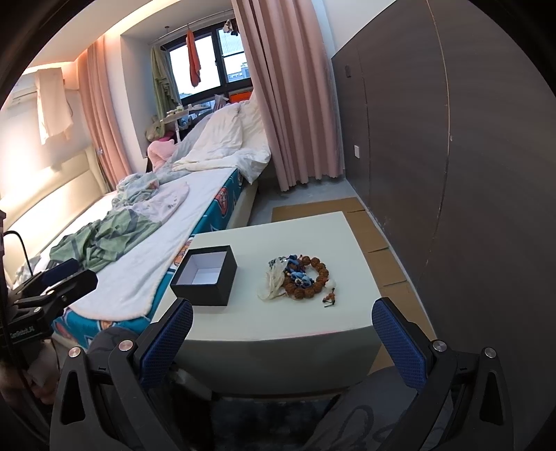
How far back from the lens is point <231, 197>?
A) 354.2 cm B) 112.5 cm C) 63.4 cm D) 199.6 cm

B) 112.5 cm

Distance, point <207, 176> to point <231, 197>?
A) 26.5 cm B) 40.6 cm C) 62.0 cm D) 94.9 cm

A) 26.5 cm

Next: point <266, 350> or point <207, 176>, which is closer to the camera?
A) point <266, 350> B) point <207, 176>

A) point <266, 350>

Could you work out the distance between point <244, 418> and point <229, 316>?
A) 5.8 cm B) 11.6 cm C) 23.0 cm D) 45.8 cm

D) 45.8 cm

What distance separates point <288, 74> from point <147, 317>?
A) 92.7 cm B) 24.4 cm C) 47.6 cm D) 180.7 cm

D) 180.7 cm

What is the distance between the camera and point <147, 317>?
A) 36.7 cm B) 73.2 cm

A) 36.7 cm

